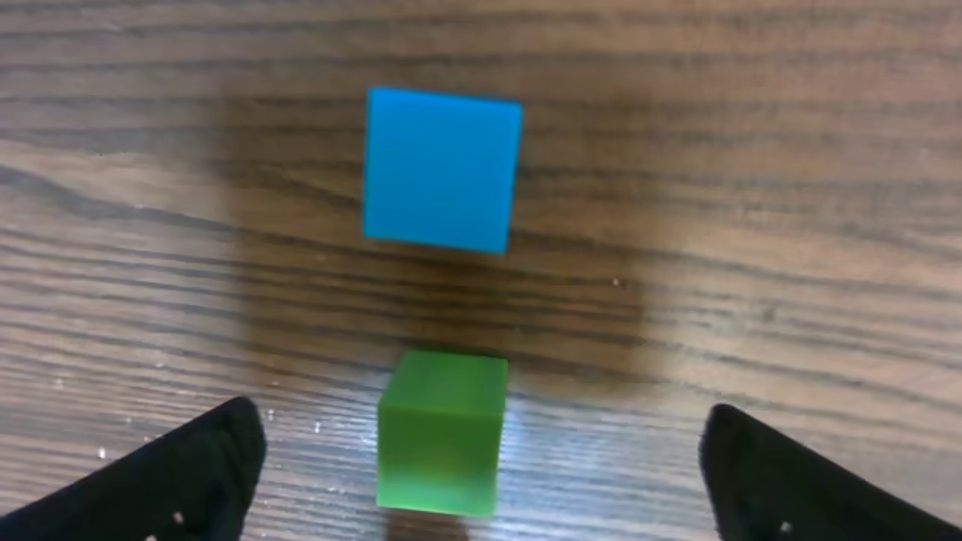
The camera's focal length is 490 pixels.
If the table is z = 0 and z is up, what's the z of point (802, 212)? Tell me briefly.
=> It's 0.000m up.
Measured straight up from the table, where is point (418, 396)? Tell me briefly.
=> Its height is 0.021m.
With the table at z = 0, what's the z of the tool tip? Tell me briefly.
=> The drop is 0.027m.
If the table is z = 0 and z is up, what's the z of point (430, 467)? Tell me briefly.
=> Its height is 0.025m.
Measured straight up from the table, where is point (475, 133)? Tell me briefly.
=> It's 0.024m up.
